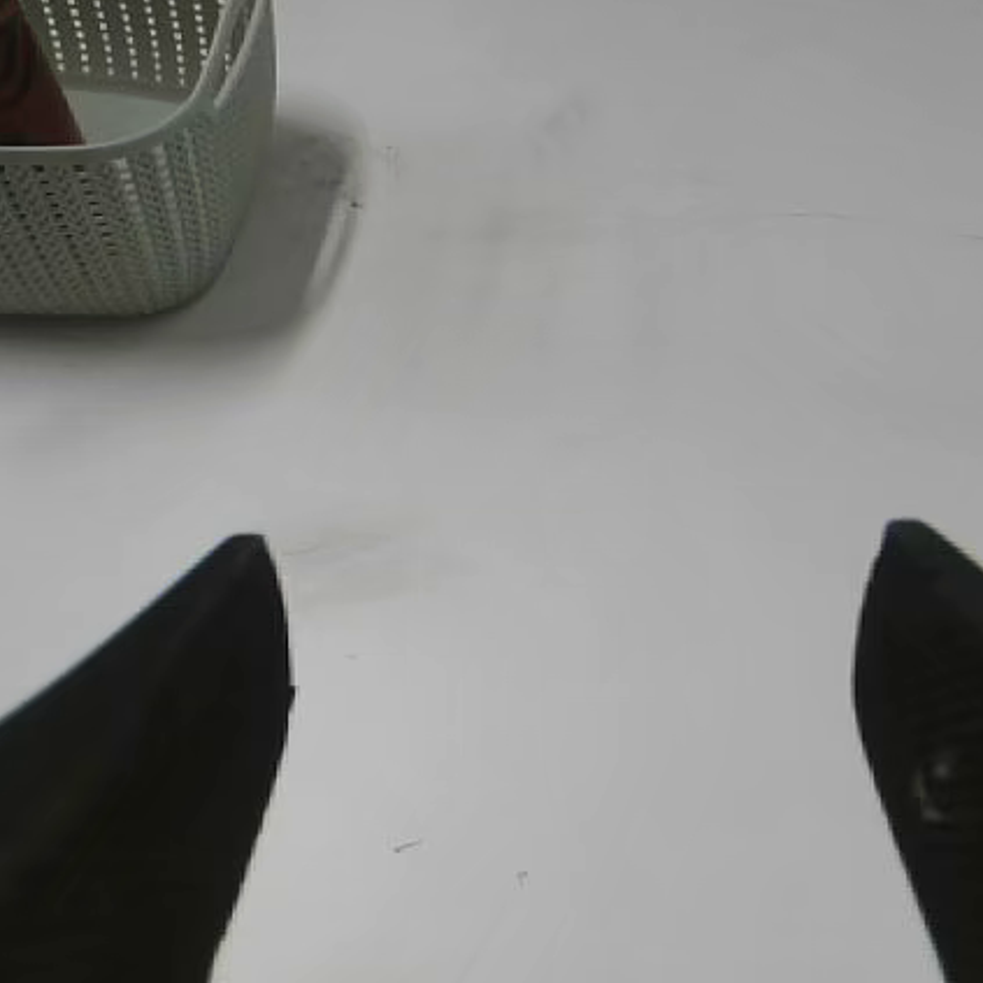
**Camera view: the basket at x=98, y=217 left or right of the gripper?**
left

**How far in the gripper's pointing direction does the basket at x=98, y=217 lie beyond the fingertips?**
about 234 millimeters

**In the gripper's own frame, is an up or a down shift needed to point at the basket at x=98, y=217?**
down

